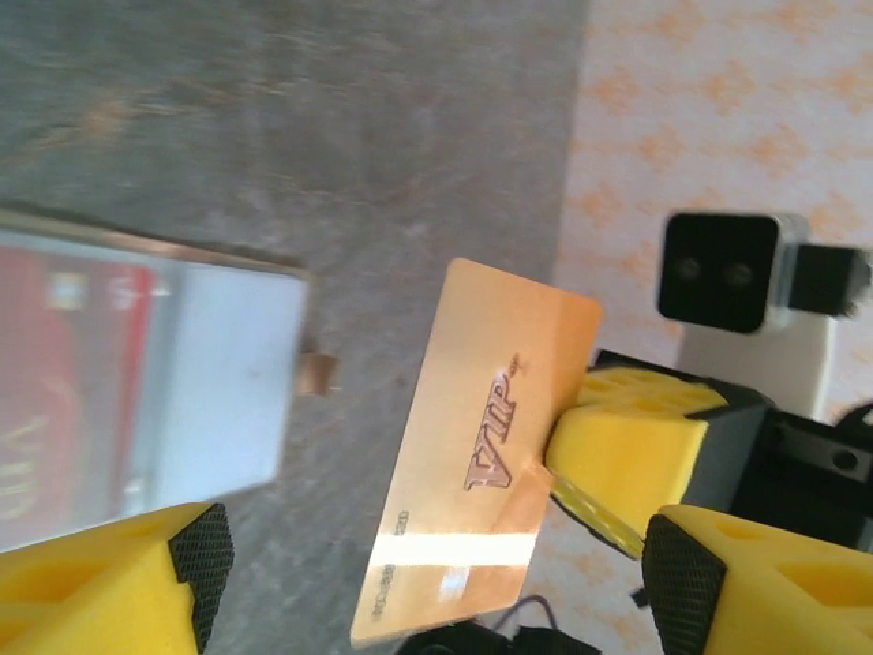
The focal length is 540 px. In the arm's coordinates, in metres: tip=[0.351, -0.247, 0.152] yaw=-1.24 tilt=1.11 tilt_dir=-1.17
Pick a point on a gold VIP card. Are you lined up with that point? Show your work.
Gold VIP card: pixel (478, 452)
Going straight down, the gripper lands at: (21, 380)
Gap right in the picture ~ 0.031 m
Gap up in the picture ~ -0.005 m
Picture right, in the arm's axes = (cos(yaw), sin(yaw)) = (cos(-1.24), sin(-1.24)) = (0.325, -0.946)
Picture up, in the arm's axes = (-sin(yaw), cos(yaw)) = (0.946, 0.325)
Move = gap right * picture right + gap up * picture up = 0.031 * (0.325, -0.946) + (-0.005) * (0.946, 0.325) = (0.005, -0.031) m
Target = tip + move = (0.351, -0.247) + (0.005, -0.031) = (0.356, -0.278) m
Length of the move = sqrt(0.005**2 + (-0.031)**2) = 0.031 m
Lined up (within 0.02 m)? 0.031 >= 0.02, so no
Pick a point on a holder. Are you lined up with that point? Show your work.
Holder: pixel (220, 370)
Going straight down, the gripper lands at: (21, 380)
Gap right in the picture ~ 0.064 m
Gap up in the picture ~ -0.026 m
Picture right, in the arm's axes = (cos(yaw), sin(yaw)) = (cos(-1.24), sin(-1.24)) = (0.325, -0.946)
Picture up, in the arm's axes = (-sin(yaw), cos(yaw)) = (0.946, 0.325)
Move = gap right * picture right + gap up * picture up = 0.064 * (0.325, -0.946) + (-0.026) * (0.946, 0.325) = (-0.004, -0.069) m
Target = tip + move = (0.351, -0.247) + (-0.004, -0.069) = (0.347, -0.316) m
Length of the move = sqrt((-0.004)**2 + (-0.069)**2) = 0.069 m
Lined up (within 0.02 m)? 0.069 >= 0.02, so no
